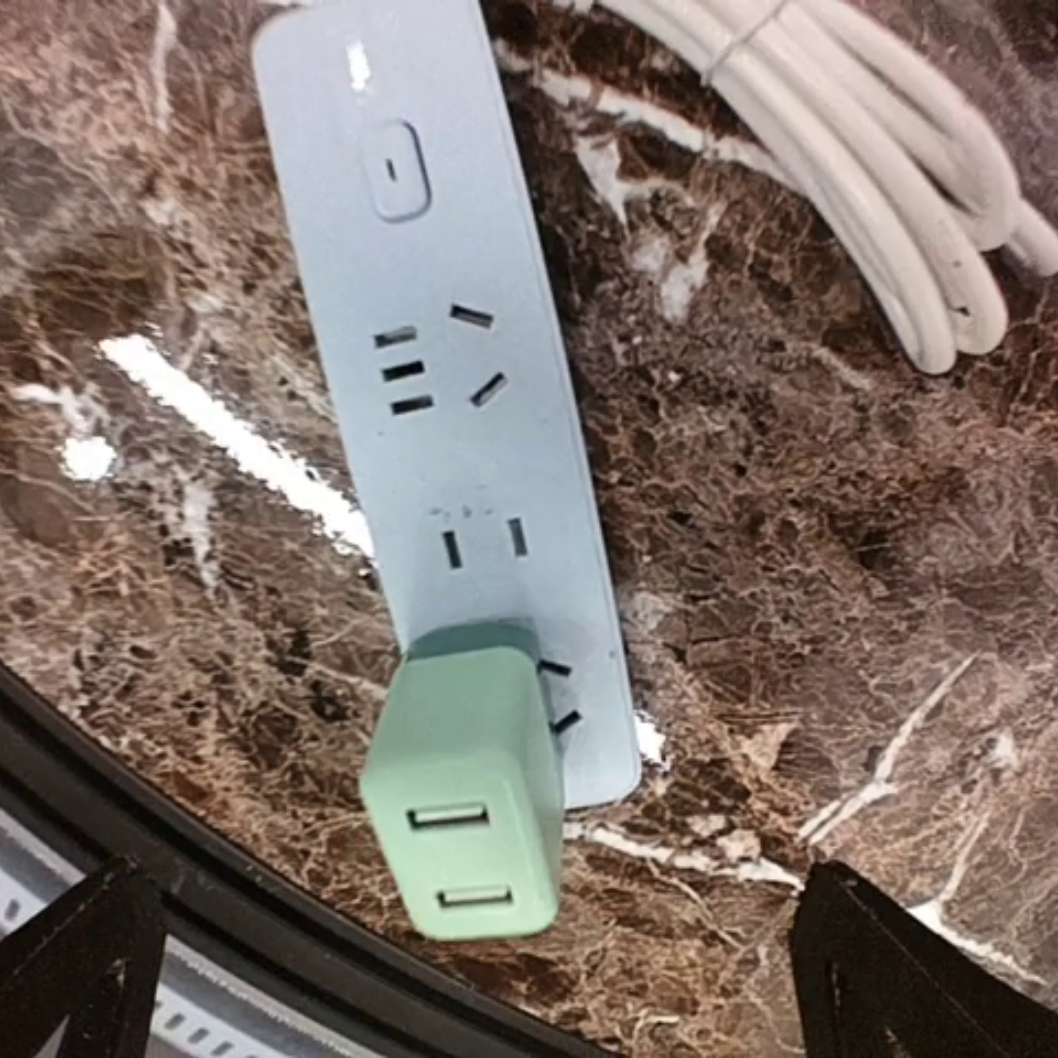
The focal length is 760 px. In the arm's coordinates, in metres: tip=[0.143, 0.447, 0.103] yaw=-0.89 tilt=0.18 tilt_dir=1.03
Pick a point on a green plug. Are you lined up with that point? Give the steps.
Green plug: pixel (466, 805)
Going straight down, the gripper lands at: (486, 845)
Offset right in the image ≈ -0.003 m
Offset up in the image ≈ 0.008 m
Image right, in the arm's axes = (cos(yaw), sin(yaw)) = (cos(-0.89), sin(-0.89)) = (0.629, -0.777)
Image up, in the arm's axes = (-sin(yaw), cos(yaw)) = (0.777, 0.629)
Move = offset right × image right + offset up × image up = -0.003 × (0.629, -0.777) + 0.008 × (0.777, 0.629) = (0.004, 0.007) m
Goal = tip + move = (0.143, 0.447) + (0.004, 0.007) = (0.147, 0.454) m
Distance to move = √(0.004² + 0.007²) = 0.008 m
Lined up (within 0.02 m)? 0.008 < 0.02, so yes
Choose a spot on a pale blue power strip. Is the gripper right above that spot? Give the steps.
Pale blue power strip: pixel (457, 441)
Going straight down, the gripper lands at: (486, 845)
Offset right in the image ≈ -0.008 m
Offset up in the image ≈ 0.054 m
Image right, in the arm's axes = (cos(yaw), sin(yaw)) = (cos(-0.89), sin(-0.89)) = (0.629, -0.777)
Image up, in the arm's axes = (-sin(yaw), cos(yaw)) = (0.777, 0.629)
Move = offset right × image right + offset up × image up = -0.008 × (0.629, -0.777) + 0.054 × (0.777, 0.629) = (0.037, 0.040) m
Goal = tip + move = (0.143, 0.447) + (0.037, 0.040) = (0.180, 0.487) m
Distance to move = √(0.037² + 0.040²) = 0.054 m
Lined up (within 0.02 m)? 0.054 ≥ 0.02, so no
